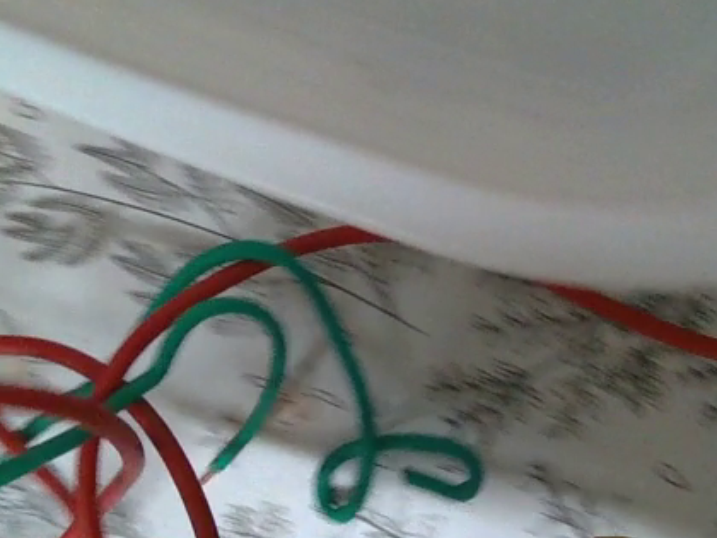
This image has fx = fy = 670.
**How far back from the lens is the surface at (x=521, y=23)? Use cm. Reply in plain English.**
The z-distance from the camera to the surface at (x=521, y=23) is 10.6 cm.

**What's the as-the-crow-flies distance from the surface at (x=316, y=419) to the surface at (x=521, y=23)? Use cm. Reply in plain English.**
The straight-line distance between the surface at (x=316, y=419) and the surface at (x=521, y=23) is 7.6 cm.

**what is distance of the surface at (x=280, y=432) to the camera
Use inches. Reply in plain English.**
The depth of the surface at (x=280, y=432) is 5.0 in.

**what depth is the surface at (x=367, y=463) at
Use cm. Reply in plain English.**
From the viewpoint of this photo, the surface at (x=367, y=463) is 12.1 cm away.

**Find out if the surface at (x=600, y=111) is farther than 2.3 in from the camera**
Yes

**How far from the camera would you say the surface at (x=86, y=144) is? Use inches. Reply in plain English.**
Looking through the camera, the surface at (x=86, y=144) is about 5.3 in away.

